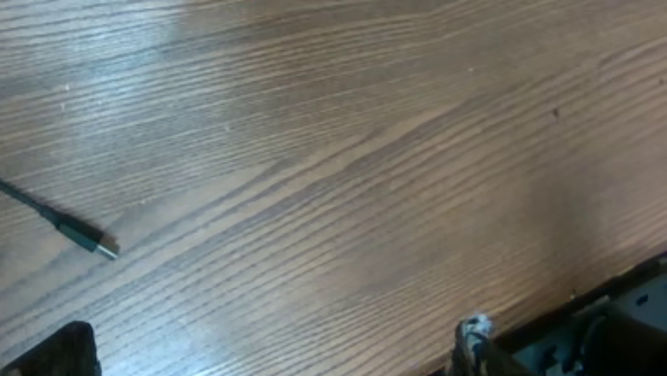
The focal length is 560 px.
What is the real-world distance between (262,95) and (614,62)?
1.066 ft

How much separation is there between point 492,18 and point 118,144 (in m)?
0.291

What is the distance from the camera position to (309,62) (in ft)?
1.214

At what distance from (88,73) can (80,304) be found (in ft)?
0.453

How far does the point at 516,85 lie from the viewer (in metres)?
0.455

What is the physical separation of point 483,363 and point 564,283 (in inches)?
18.54

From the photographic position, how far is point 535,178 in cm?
48.1

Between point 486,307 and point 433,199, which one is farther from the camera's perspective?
point 486,307

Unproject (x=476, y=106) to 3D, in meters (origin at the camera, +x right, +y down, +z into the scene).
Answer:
(0.109, -0.064, 0.440)

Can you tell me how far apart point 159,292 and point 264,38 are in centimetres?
17.4

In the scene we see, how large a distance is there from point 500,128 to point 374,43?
133mm

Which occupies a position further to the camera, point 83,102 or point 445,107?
point 445,107

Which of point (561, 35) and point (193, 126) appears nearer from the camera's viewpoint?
point (193, 126)

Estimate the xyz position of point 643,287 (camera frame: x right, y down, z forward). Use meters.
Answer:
(0.274, 0.087, 0.528)

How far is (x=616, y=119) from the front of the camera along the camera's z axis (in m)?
0.514

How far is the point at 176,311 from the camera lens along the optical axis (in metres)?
0.357

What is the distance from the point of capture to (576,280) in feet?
1.718

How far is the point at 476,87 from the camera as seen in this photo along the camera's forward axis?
1.433 ft

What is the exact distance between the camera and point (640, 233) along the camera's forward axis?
554 millimetres

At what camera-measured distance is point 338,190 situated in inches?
15.61

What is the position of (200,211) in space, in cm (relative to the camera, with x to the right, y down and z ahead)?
(-8.5, 1.5, 35.3)

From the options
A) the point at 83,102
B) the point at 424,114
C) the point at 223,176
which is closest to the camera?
the point at 83,102

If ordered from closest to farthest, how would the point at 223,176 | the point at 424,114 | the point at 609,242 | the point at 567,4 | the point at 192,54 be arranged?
the point at 192,54, the point at 223,176, the point at 424,114, the point at 567,4, the point at 609,242
